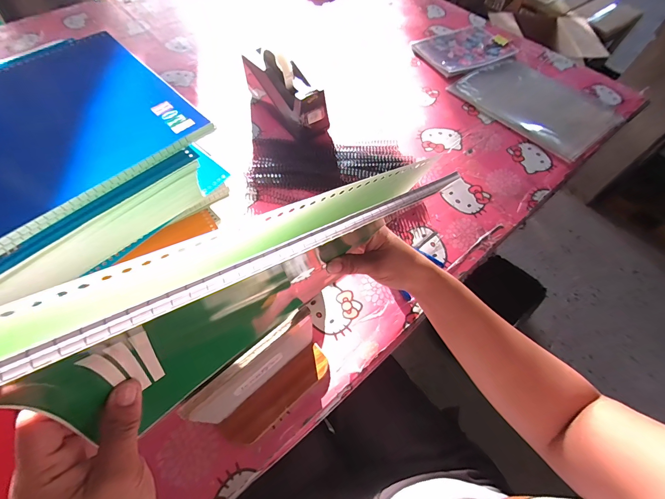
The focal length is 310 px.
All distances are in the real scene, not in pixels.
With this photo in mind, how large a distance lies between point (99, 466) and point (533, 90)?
955mm

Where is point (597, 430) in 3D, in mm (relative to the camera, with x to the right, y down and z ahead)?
(220, 150, 260)

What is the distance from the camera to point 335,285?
1.537 ft

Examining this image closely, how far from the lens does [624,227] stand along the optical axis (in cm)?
154.7

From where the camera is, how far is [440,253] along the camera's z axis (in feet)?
1.649

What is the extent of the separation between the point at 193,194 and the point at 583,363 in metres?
1.550

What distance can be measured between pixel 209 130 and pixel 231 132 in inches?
14.72

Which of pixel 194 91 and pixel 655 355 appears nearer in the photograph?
pixel 194 91

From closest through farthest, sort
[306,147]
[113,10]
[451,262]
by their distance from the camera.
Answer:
[451,262], [306,147], [113,10]

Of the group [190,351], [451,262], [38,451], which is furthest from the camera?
[451,262]

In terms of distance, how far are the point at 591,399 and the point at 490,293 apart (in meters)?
0.786

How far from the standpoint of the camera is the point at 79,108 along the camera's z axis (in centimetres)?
29.0

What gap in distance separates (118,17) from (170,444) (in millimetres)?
1037

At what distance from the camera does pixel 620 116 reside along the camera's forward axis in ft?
2.249

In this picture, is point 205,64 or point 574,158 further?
point 205,64

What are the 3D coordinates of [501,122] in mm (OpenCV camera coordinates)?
(360, -270, 665)

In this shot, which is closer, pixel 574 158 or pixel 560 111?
pixel 574 158

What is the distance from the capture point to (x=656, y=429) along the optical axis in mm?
243

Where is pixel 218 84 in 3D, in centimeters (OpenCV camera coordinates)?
(-25.8, -37.2, 70.8)

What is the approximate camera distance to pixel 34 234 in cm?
23.3

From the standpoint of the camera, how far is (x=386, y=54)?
818mm

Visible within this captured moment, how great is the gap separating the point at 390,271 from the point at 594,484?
23.6cm

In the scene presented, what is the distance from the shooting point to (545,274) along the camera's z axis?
143.0cm
